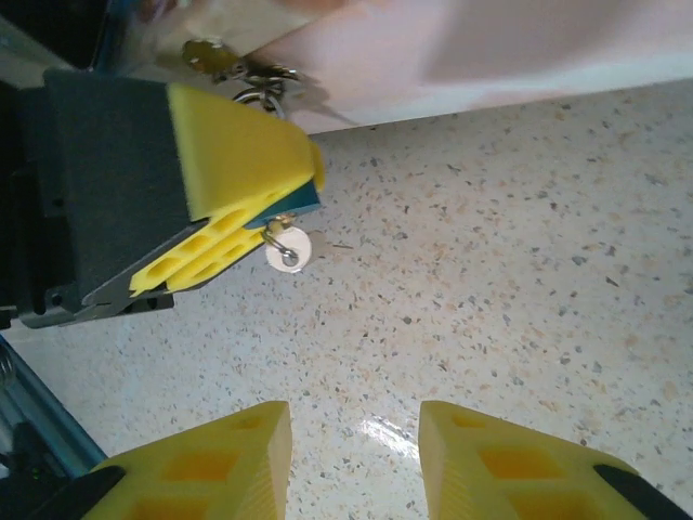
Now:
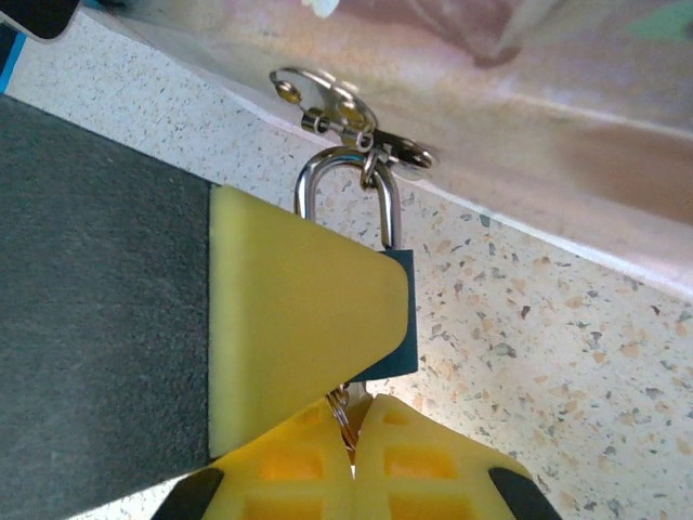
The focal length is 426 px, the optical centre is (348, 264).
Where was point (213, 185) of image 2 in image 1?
moved
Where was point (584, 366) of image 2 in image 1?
[442, 228]
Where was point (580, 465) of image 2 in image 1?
[452, 284]
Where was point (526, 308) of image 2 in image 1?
[407, 206]
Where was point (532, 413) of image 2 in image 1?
[422, 266]
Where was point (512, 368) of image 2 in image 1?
[407, 245]
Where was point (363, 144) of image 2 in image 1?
moved
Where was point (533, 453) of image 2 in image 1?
[428, 289]
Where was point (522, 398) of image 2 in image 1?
[416, 260]
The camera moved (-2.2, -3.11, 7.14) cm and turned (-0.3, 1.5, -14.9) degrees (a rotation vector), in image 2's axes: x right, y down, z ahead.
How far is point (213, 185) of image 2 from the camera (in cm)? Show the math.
Same point in image 1: it moved, so can't triangulate
Depth ~ 5.5 cm
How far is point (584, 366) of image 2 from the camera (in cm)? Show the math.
Same point in image 1: (442, 228)
Lens distortion: small
Corrected for the turn = (442, 228) rotated by (0.3, -1.5, 14.9) degrees = (437, 250)
Parallax in x = 437 - 584 = -147 px
Pixels from centre = 437 - 348 = 89 px
Depth = (focal length * move right - pixels from centre * move ahead) / parallax = (426 * (-2.2) - 89 * 7.14) / (-147) = (-937.2 - 635.46) / (-147) = -1572.66 / (-147) = 10.7 cm
